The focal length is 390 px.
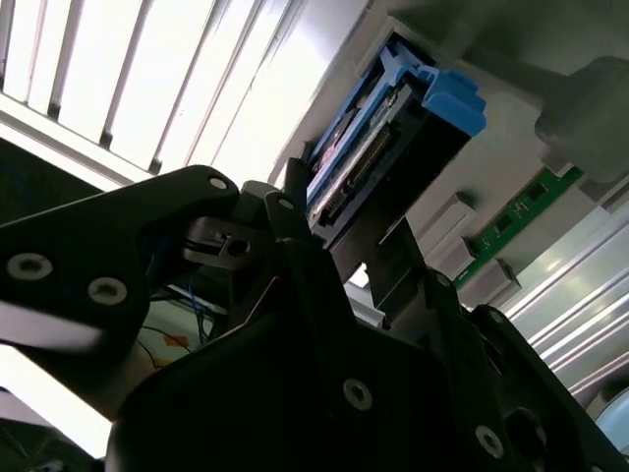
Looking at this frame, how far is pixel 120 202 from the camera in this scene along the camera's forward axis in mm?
87

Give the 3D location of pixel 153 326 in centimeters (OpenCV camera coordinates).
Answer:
(-55.1, 32.2, 133.6)

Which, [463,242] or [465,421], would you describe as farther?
[463,242]

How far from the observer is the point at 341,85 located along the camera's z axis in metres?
0.245

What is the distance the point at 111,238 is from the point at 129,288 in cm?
1.4

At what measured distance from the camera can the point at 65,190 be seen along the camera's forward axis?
124.9 cm

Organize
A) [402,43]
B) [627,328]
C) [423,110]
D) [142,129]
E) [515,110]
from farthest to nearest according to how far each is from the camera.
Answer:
[627,328]
[142,129]
[515,110]
[402,43]
[423,110]

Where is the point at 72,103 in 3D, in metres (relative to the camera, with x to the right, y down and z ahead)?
(-0.172, -0.092, 0.274)

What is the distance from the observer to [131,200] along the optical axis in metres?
0.089

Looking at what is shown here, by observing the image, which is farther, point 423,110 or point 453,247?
point 453,247

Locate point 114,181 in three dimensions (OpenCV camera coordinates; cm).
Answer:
(-15.6, -4.1, 30.3)

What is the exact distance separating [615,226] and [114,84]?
1.222 ft

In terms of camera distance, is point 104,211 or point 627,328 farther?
point 627,328

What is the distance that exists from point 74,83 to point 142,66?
0.174 feet

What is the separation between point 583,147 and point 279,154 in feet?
0.637

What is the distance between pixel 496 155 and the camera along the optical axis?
257 mm

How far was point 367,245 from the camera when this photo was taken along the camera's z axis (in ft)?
0.429

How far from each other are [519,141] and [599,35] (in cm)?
6.7

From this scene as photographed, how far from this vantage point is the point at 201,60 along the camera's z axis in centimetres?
25.1

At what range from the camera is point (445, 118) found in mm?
103

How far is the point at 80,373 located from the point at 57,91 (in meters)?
0.280

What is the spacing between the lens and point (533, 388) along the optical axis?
3.98 inches

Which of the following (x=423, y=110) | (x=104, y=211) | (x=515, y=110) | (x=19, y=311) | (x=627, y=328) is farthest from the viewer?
(x=627, y=328)
